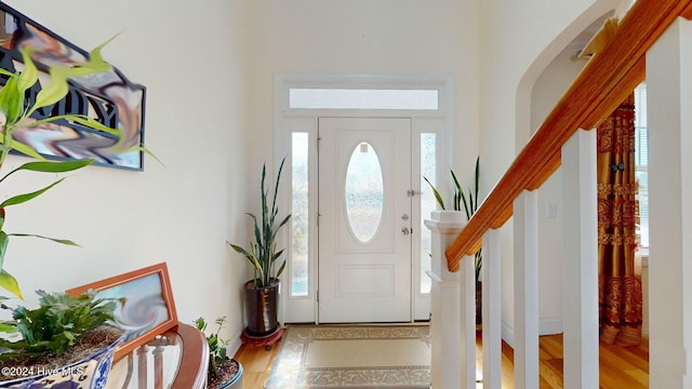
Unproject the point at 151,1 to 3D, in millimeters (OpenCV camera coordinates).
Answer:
(-912, -906, 1354)

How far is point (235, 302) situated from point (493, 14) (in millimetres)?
3354

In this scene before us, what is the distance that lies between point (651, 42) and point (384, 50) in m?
2.67

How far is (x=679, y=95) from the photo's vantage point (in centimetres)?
37

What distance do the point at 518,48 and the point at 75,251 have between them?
292cm

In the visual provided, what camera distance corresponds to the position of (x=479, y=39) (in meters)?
2.82

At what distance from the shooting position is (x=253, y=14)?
2.75m

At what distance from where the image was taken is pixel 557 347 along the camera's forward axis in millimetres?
2271

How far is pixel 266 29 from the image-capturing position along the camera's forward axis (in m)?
2.76

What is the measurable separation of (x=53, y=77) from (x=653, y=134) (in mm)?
846

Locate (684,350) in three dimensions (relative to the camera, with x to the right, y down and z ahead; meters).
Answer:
(0.42, 0.19, 0.36)

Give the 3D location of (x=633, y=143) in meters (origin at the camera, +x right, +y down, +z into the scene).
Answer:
(2.33, -0.42, 2.34)

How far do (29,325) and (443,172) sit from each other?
2837 millimetres

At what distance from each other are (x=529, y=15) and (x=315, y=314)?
306cm

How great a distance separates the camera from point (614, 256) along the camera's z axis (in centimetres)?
233

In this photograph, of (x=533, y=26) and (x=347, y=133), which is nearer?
(x=533, y=26)

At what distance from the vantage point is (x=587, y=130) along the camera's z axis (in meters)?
0.52

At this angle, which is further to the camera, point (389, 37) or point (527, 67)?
point (389, 37)

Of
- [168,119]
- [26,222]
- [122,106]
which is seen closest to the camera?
[26,222]

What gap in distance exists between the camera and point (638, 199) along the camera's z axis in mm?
2381

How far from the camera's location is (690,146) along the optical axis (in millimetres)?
365

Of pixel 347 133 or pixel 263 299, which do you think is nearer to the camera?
pixel 263 299

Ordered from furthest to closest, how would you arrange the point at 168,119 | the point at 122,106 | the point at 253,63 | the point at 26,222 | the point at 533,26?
the point at 253,63 → the point at 533,26 → the point at 168,119 → the point at 122,106 → the point at 26,222
